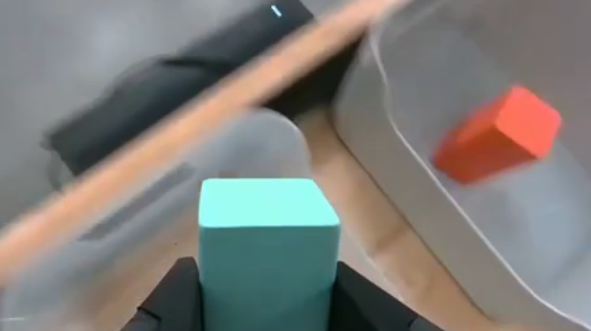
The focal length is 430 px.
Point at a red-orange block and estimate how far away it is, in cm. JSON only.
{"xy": [503, 138], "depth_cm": 21.2}
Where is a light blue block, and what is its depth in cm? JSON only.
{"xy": [267, 216], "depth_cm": 8.9}
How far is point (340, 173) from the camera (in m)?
0.258
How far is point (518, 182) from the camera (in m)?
0.271
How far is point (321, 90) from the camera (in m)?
0.257
